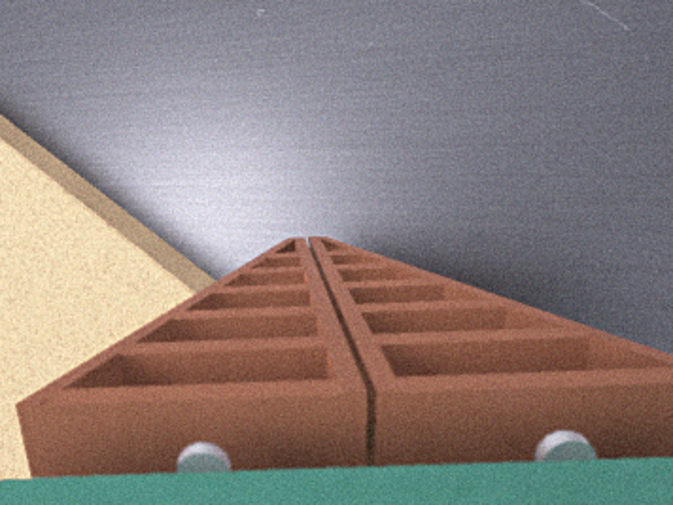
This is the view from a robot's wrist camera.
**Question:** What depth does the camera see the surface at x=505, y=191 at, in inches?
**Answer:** 5.6in

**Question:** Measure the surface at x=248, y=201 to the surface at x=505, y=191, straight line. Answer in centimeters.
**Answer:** 7.2cm

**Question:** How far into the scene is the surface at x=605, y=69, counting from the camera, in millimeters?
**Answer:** 136mm

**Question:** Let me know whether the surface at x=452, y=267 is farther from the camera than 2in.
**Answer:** Yes

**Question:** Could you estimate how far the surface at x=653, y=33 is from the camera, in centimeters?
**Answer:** 13.4cm

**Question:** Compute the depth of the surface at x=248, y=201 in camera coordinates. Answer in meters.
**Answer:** 0.156m

